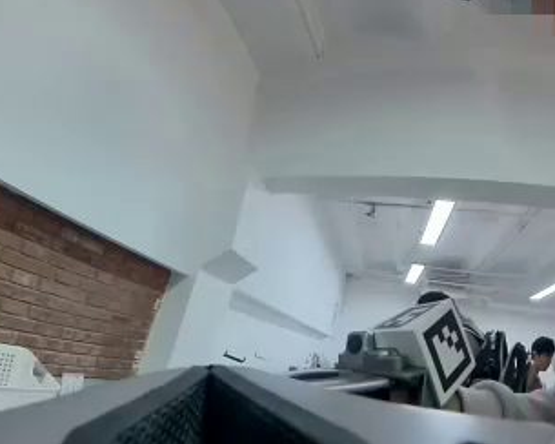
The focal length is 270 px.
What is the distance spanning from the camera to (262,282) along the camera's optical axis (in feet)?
7.681

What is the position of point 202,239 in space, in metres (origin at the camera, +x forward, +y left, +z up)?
(1.533, 0.423, -0.098)

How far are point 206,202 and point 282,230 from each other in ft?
4.011

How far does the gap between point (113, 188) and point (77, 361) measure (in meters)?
0.806

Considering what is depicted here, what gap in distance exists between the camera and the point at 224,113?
1731 millimetres

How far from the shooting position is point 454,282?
17.309ft

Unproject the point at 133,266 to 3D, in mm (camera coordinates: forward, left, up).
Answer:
(1240, 714, -224)

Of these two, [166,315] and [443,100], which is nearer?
[166,315]

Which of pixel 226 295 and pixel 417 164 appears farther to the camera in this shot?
pixel 226 295

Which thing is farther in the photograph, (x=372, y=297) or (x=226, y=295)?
(x=372, y=297)

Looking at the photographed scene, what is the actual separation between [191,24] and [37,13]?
3.164ft

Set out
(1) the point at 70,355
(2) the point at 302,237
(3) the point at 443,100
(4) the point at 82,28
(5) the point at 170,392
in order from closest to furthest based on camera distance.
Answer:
1. (5) the point at 170,392
2. (4) the point at 82,28
3. (1) the point at 70,355
4. (3) the point at 443,100
5. (2) the point at 302,237

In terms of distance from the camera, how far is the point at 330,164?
1575mm

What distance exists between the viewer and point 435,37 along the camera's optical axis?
1.789 metres

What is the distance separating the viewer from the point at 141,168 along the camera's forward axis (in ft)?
3.648

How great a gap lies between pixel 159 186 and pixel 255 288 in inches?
50.21

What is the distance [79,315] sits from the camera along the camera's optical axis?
94.5 cm

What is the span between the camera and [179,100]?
132.9 centimetres

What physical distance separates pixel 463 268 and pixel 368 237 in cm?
219.3

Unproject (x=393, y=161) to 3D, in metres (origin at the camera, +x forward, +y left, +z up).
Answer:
(1.457, -0.619, 0.320)

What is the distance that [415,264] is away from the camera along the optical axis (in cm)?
496.0

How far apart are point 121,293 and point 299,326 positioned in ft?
9.692

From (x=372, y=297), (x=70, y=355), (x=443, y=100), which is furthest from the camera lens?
(x=372, y=297)
